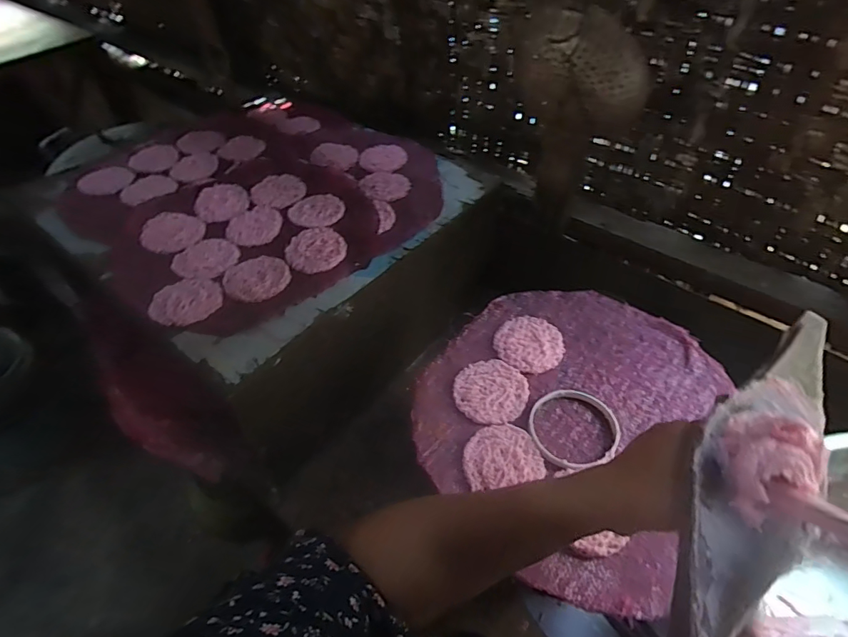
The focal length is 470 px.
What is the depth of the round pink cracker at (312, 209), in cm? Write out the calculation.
Endpoints: (287, 213), (345, 209)
True span: about 8.5 cm
Apparent span = sqrt((345 - 287)^2 + (213 - 209)^2) = 58 px
Distance = focal length * true span / apparent span = 470 * 8.5 / 58 = 68.9 cm
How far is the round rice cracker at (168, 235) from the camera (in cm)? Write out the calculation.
Endpoints: (140, 232), (205, 232)
True span: about 8.9 cm
Apparent span = 205 - 140 = 65 px
Distance = focal length * true span / apparent span = 470 * 8.9 / 65 = 64.4 cm
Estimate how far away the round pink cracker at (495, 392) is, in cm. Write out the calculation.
Endpoints: (452, 392), (530, 392)
True span: about 8.5 cm
Apparent span = 530 - 452 = 78 px
Distance = focal length * true span / apparent span = 470 * 8.5 / 78 = 51.2 cm
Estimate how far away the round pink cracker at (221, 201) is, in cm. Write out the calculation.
Endpoints: (194, 203), (249, 203)
True span: about 8.3 cm
Apparent span = 249 - 194 = 55 px
Distance = focal length * true span / apparent span = 470 * 8.3 / 55 = 70.9 cm
